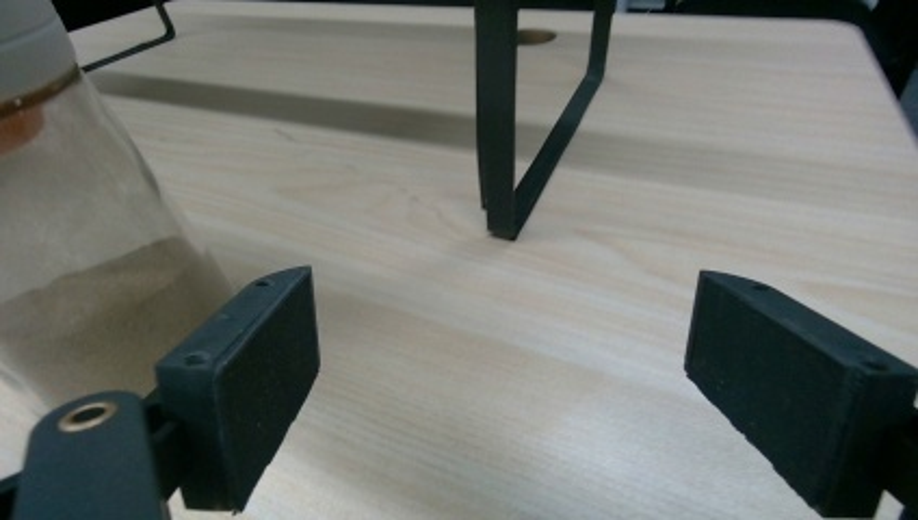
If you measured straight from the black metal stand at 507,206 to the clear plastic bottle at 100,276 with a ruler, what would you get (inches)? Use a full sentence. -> The estimated distance from the clear plastic bottle at 100,276 to the black metal stand at 507,206 is 3 inches.
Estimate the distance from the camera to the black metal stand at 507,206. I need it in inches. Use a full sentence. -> In camera coordinates, the black metal stand at 507,206 has a depth of 4 inches.
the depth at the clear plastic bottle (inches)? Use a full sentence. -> The z-distance from the camera to the clear plastic bottle is 3 inches.
